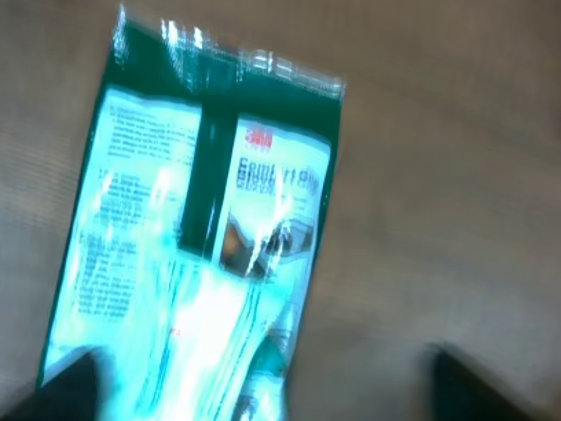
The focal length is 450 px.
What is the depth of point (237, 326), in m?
0.233
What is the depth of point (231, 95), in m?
0.258
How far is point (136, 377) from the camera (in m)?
0.216
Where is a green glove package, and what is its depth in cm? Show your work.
Location: (205, 183)
Opposite edges: (72, 227), (312, 267)
Span in the image = sqrt((312 - 72)^2 + (267 - 227)^2) = 243 px
True span: about 12.8 cm
Depth = focal length * true span / span in the image = 450 * 12.8 / 243 = 23.7 cm
